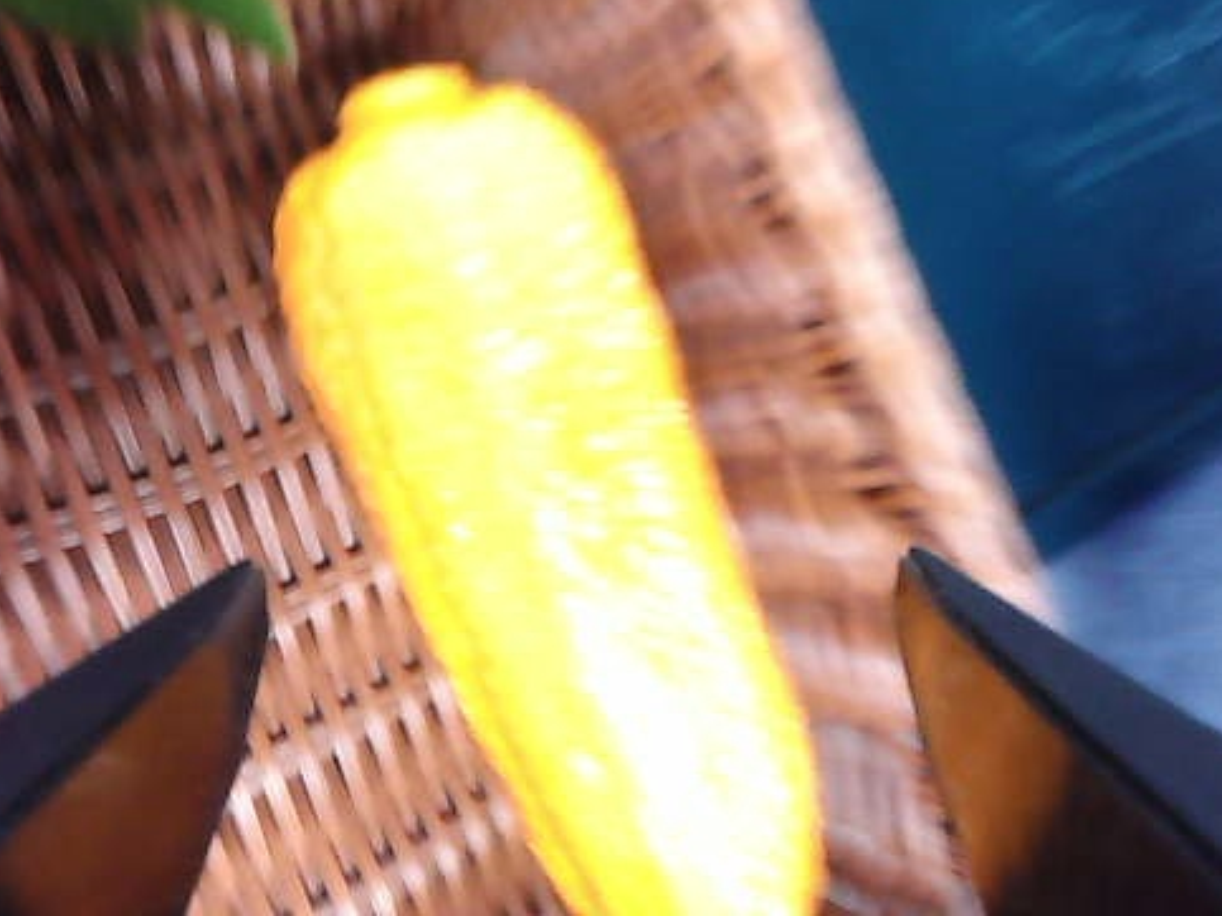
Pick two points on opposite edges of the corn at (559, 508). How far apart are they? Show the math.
Physical size ≈ 4.4 cm
Edges: (395, 566), (706, 457)
Apparent size = √((706 - 395)² + (566 - 457)²) = 330 px
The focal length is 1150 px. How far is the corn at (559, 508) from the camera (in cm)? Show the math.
Depth = focal length × physical size / apparent size = 1150 × 4.4 / 330 = 15.3 cm
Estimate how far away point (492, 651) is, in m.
0.146
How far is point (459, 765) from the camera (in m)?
0.185
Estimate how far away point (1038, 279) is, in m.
0.252
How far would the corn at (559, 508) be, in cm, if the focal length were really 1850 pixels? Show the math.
Depth = focal length × physical size / apparent size = 1850 × 4.4 / 330 = 24.7 cm
